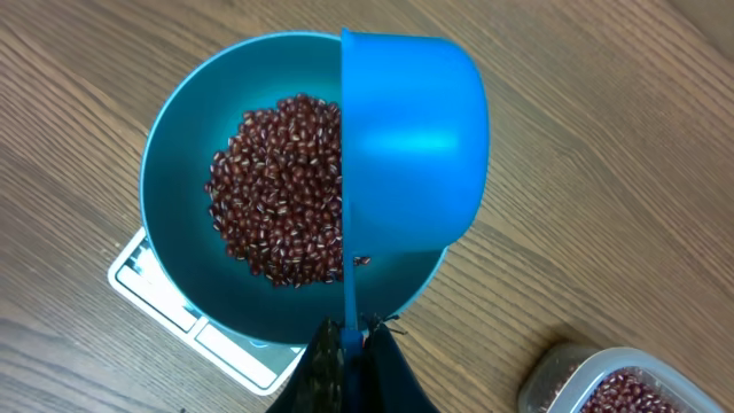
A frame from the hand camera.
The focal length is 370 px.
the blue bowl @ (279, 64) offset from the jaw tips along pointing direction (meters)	0.16
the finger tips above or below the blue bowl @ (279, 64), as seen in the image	below
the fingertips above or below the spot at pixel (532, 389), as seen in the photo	above
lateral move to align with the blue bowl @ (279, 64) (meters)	0.05 to the left
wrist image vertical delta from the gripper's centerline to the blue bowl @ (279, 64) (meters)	0.06 up
